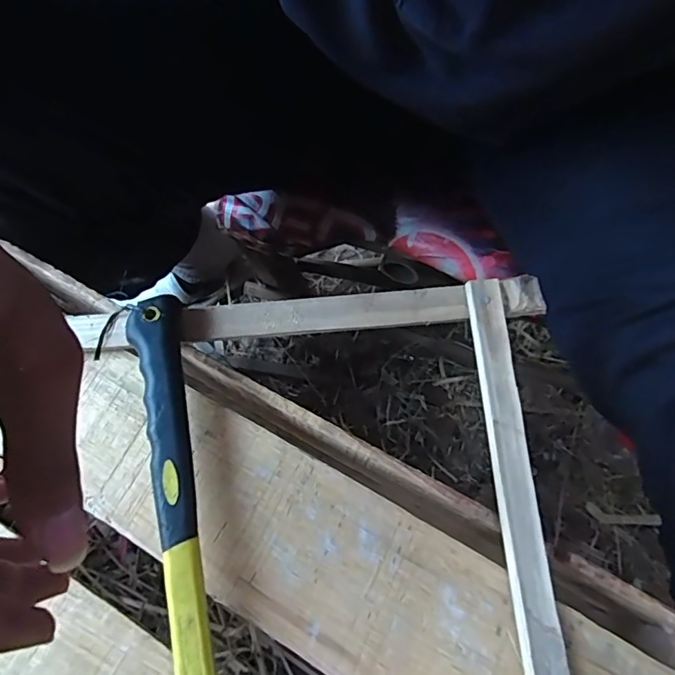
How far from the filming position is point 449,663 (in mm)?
277

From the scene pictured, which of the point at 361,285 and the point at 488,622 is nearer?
the point at 488,622

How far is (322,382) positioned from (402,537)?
42.5cm

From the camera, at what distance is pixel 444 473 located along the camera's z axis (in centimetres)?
65.4

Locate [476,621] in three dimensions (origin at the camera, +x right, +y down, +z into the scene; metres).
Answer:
(0.072, 0.148, 0.284)

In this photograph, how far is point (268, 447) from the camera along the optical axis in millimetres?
315

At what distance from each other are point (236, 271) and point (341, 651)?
580 mm

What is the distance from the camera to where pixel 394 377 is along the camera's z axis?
2.299 ft

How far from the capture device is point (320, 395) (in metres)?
0.706

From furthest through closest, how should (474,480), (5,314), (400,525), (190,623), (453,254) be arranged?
(474,480) > (453,254) > (400,525) > (190,623) > (5,314)

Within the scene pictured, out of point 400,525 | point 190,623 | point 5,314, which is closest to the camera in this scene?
point 5,314

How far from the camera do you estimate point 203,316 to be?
0.330m

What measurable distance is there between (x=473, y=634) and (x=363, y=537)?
72 millimetres

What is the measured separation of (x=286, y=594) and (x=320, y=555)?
0.027m

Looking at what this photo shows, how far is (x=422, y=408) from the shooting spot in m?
0.682

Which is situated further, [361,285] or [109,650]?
[361,285]

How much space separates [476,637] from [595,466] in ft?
1.484

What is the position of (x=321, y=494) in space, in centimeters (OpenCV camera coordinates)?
(-0.9, 9.0, 30.6)

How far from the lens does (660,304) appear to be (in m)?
0.340

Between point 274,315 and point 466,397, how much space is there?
1.392 ft

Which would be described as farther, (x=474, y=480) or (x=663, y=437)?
(x=474, y=480)

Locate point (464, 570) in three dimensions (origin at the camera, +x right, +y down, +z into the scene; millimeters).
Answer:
(68, 125, 290)

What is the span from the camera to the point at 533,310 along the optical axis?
0.331 meters
